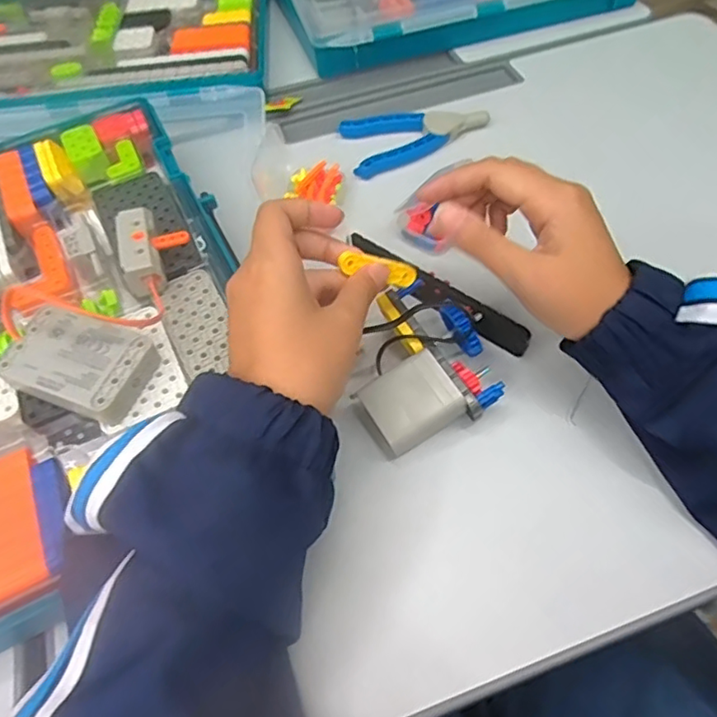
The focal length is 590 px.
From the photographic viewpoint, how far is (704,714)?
389mm

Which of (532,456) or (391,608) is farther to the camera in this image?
(532,456)

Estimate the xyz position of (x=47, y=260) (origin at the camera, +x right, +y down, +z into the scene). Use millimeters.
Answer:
(-209, -66, 394)

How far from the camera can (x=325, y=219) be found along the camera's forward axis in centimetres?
32.5

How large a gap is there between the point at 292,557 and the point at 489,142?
0.413m

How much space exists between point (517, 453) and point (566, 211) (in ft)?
0.472

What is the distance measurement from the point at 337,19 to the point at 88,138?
0.888 feet

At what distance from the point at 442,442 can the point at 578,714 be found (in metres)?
0.224

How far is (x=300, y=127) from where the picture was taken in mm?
554

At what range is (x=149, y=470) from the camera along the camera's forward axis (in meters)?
0.240

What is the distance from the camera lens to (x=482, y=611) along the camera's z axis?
12.38 inches

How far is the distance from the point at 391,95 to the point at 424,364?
0.358 metres

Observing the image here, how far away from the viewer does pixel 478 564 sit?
12.87 inches

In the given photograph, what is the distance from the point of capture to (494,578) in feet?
1.061

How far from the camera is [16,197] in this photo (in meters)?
0.422

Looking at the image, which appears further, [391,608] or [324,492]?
[391,608]

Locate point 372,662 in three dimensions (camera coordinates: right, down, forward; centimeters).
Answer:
(0.7, 15.5, 29.9)

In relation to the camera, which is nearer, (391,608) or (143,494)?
(143,494)

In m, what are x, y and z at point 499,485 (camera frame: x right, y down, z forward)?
(0.084, 0.075, 0.347)

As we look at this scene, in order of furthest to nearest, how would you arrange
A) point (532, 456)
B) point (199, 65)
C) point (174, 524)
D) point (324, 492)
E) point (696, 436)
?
point (199, 65), point (532, 456), point (696, 436), point (324, 492), point (174, 524)

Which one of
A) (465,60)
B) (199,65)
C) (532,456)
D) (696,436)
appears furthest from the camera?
(465,60)

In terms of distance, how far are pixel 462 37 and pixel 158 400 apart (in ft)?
1.599

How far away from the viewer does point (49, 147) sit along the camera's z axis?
0.452 meters
